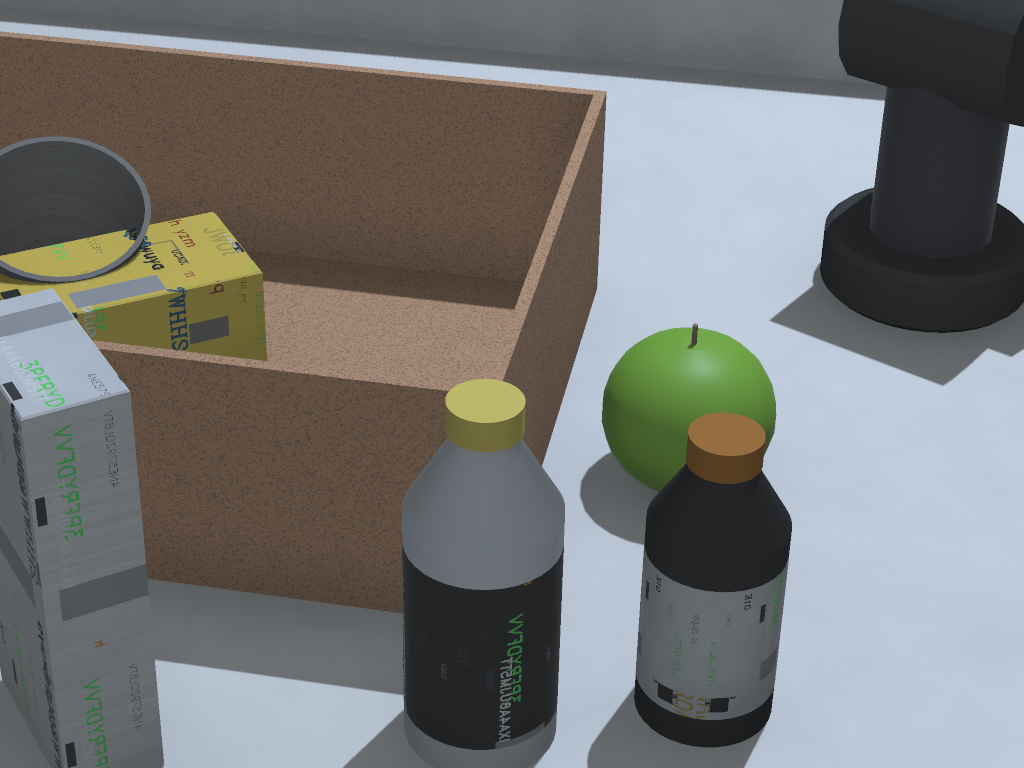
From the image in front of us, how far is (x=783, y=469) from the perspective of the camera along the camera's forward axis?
1.045 metres

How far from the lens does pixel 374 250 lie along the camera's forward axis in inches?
47.04

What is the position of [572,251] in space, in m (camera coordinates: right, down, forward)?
(0.030, -0.066, 1.061)

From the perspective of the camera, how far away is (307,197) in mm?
1185

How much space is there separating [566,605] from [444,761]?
4.70 inches

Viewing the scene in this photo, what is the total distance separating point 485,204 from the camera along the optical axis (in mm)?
1166

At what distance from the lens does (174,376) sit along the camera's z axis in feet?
2.953

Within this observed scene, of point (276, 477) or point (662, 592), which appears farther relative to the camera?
point (276, 477)

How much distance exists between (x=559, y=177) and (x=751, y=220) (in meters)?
0.160

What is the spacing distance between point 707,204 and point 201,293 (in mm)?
357

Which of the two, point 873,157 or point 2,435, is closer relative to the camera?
point 2,435

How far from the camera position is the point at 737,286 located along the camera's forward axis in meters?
1.194

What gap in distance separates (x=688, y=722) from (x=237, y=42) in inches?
29.16

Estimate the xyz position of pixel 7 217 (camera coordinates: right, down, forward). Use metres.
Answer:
(-0.261, -0.086, 1.108)

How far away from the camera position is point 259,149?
3.852ft

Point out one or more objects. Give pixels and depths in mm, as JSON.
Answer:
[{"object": "box", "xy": [72, 546], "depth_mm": 784}]

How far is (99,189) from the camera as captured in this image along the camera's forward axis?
1.110 metres

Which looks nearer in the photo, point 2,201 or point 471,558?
point 471,558
